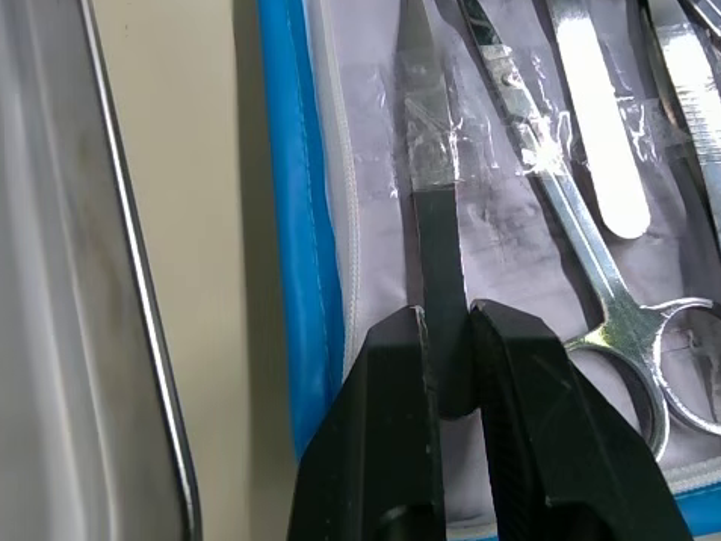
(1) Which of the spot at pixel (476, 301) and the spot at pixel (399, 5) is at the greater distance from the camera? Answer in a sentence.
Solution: As for the spot at pixel (476, 301) and the spot at pixel (399, 5), the farther away is the spot at pixel (399, 5).
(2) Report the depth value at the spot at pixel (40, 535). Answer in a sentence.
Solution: The spot at pixel (40, 535) sits 10.6 cm from the camera.
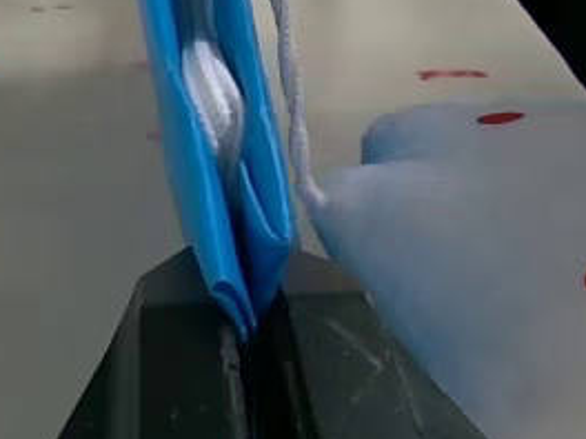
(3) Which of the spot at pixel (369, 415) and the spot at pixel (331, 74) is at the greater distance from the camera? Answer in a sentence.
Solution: As for the spot at pixel (369, 415) and the spot at pixel (331, 74), the farther away is the spot at pixel (331, 74).
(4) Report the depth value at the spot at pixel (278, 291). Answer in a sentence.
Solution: The spot at pixel (278, 291) sits 7.9 cm from the camera.
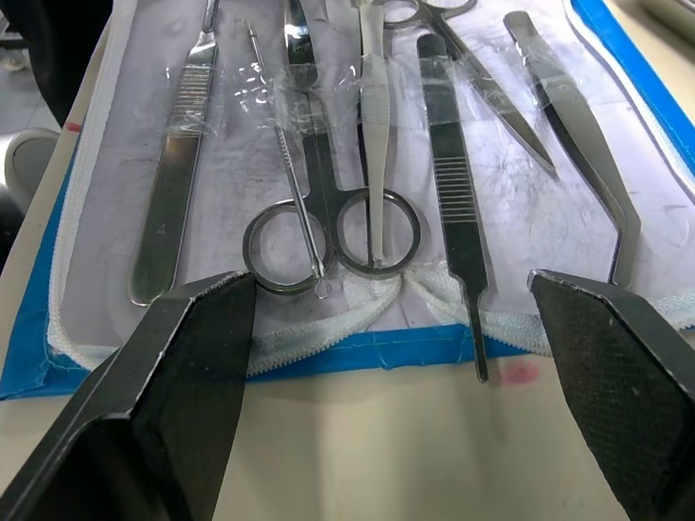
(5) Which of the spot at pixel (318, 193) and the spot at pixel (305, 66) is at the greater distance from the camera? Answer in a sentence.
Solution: As for the spot at pixel (318, 193) and the spot at pixel (305, 66), the farther away is the spot at pixel (305, 66).
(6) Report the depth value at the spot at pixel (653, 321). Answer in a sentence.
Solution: The spot at pixel (653, 321) sits 6.7 cm from the camera.
